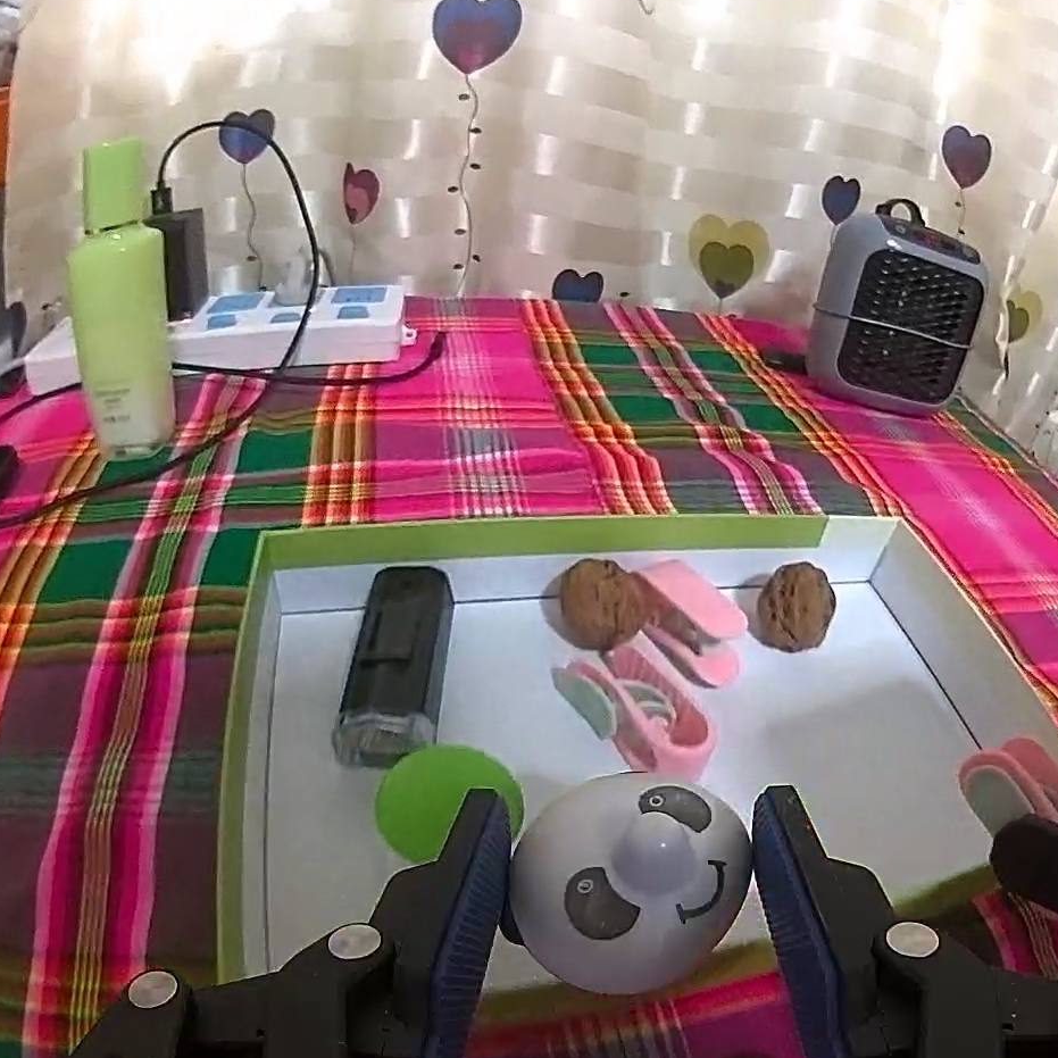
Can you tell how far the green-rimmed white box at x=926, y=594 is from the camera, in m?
The green-rimmed white box at x=926, y=594 sits about 0.26 meters away.
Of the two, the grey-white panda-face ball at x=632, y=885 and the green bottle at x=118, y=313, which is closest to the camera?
It's the grey-white panda-face ball.
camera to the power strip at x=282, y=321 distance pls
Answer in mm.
It's 342 millimeters away.
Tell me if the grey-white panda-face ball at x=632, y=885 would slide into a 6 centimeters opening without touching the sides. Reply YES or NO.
YES.
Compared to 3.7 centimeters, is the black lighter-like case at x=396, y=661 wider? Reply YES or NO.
NO.
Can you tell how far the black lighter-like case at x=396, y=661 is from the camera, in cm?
It's about 19 centimeters away.
